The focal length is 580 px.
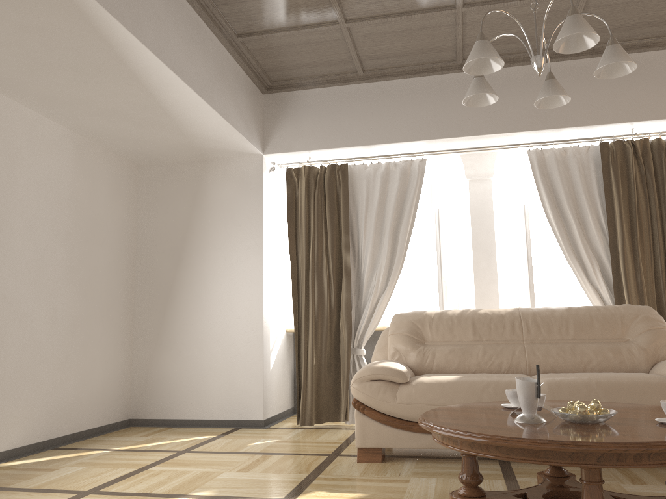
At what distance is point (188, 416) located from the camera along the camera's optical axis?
4.82 m

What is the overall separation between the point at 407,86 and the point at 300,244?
1.61 m

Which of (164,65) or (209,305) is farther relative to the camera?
(209,305)

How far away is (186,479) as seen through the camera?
9.83 ft

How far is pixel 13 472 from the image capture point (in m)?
3.24

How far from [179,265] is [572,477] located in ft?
11.7

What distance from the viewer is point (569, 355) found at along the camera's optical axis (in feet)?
11.9

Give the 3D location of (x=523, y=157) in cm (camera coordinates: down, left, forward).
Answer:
(-84, -173, 525)

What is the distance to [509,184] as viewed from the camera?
553cm

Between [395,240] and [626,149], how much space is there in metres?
1.93

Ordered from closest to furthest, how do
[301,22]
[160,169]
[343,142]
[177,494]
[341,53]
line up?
1. [177,494]
2. [301,22]
3. [341,53]
4. [343,142]
5. [160,169]

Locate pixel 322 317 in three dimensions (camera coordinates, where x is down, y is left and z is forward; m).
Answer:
(0.57, 0.09, 4.82)

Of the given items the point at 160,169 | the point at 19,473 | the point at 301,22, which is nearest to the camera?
the point at 19,473

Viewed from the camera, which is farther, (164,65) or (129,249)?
(129,249)

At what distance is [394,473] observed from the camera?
10.00 ft

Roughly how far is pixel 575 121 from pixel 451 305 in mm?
1959

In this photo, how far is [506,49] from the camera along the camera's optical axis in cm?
447

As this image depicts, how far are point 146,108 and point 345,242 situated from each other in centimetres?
189

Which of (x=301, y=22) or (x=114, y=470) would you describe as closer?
(x=114, y=470)

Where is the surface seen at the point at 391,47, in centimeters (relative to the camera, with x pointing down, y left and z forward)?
(-155, -44, 440)

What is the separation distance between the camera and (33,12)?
278cm

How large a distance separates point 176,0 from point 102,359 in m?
2.77

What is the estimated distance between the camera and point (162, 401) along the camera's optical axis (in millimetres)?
4892
